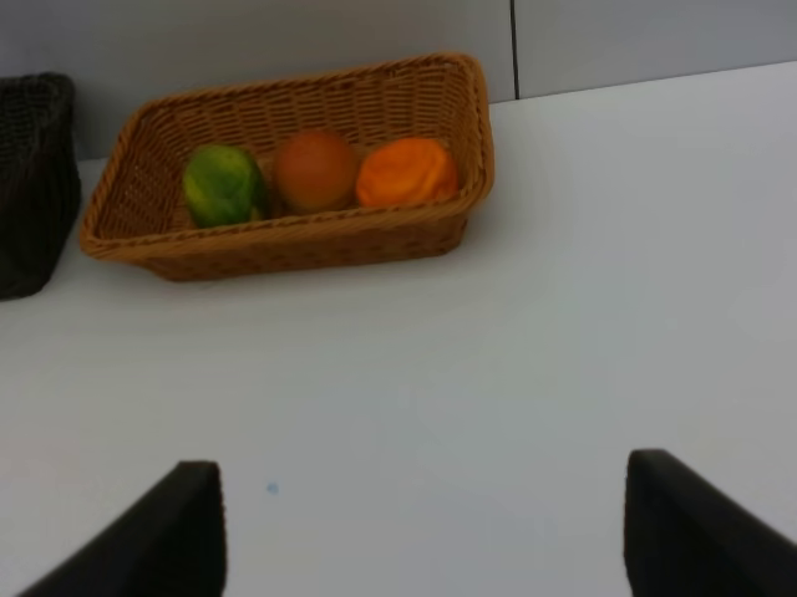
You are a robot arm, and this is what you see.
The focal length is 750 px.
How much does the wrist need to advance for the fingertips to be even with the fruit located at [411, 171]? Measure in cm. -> 41.2
